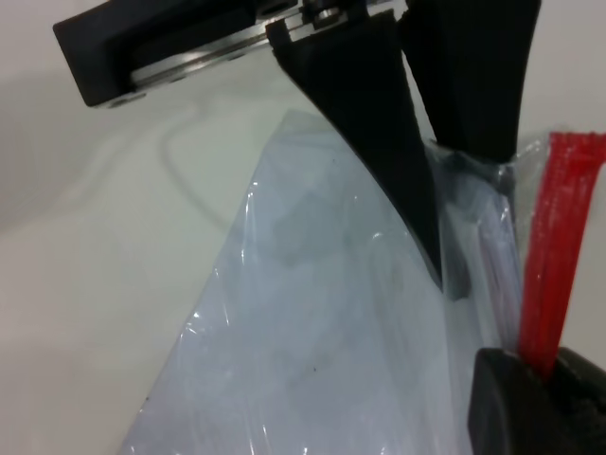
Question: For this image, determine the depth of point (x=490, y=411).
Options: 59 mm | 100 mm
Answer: 100 mm

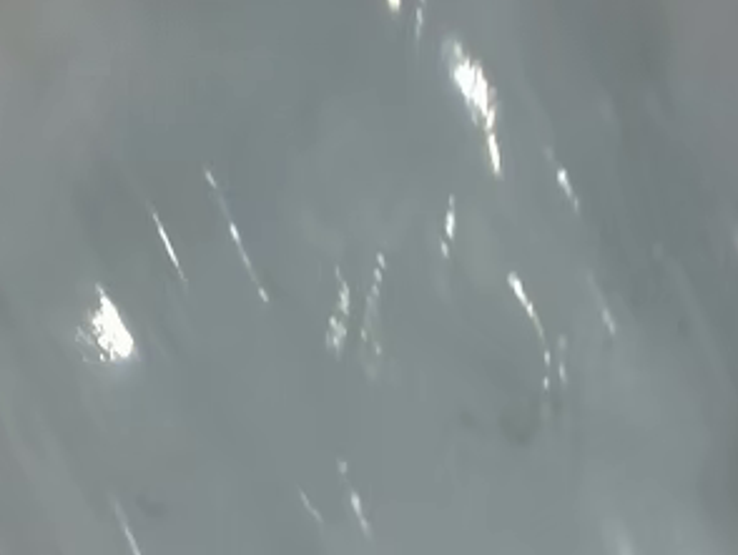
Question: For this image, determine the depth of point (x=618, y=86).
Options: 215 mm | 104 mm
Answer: 215 mm

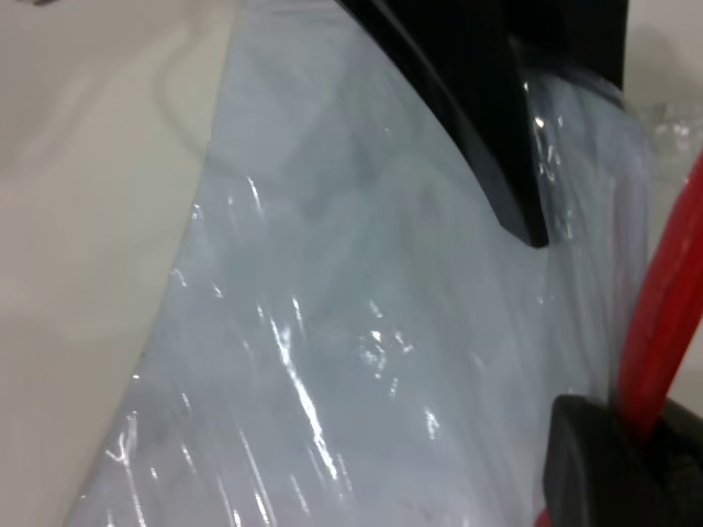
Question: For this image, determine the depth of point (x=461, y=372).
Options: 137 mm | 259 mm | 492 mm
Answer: 259 mm

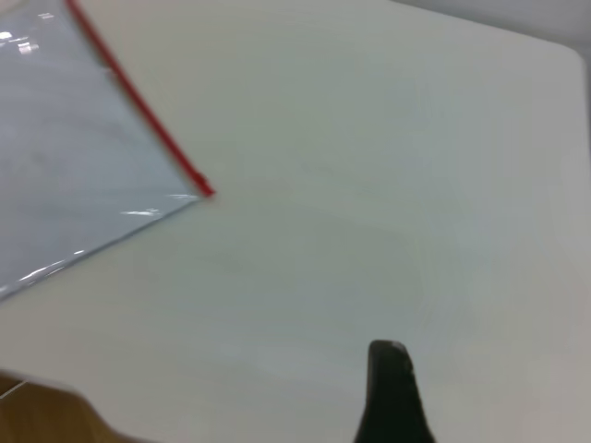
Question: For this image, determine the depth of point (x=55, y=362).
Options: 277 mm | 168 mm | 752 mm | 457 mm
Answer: 457 mm

